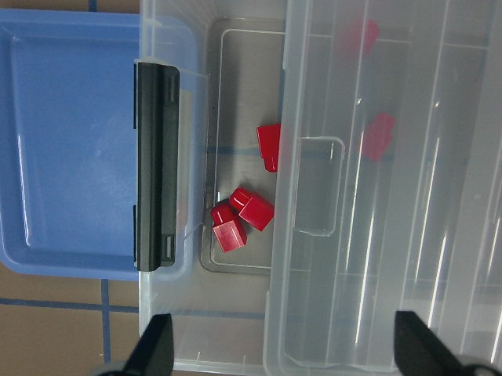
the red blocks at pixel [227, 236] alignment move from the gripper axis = left: 4.6 cm, down: 3.3 cm
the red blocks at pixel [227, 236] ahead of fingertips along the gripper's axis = 28.9 cm
